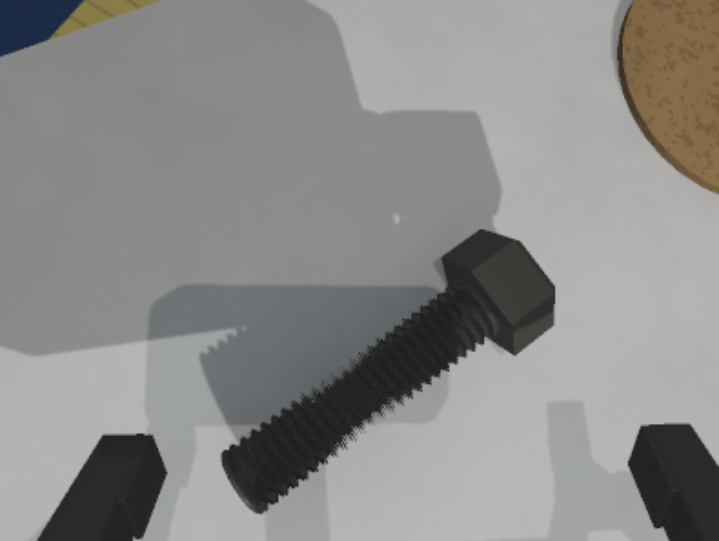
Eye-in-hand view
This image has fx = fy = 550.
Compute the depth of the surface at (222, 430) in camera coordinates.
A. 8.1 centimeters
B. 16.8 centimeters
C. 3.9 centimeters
B
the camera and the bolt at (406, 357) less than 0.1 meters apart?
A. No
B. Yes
A
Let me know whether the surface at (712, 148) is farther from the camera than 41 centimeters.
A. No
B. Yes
A
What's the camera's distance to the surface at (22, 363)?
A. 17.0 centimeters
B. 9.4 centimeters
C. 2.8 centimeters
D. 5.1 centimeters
A
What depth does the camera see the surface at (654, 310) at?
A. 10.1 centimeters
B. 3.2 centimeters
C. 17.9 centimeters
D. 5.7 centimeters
C
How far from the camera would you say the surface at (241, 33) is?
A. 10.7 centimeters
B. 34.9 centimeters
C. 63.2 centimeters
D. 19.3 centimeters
D
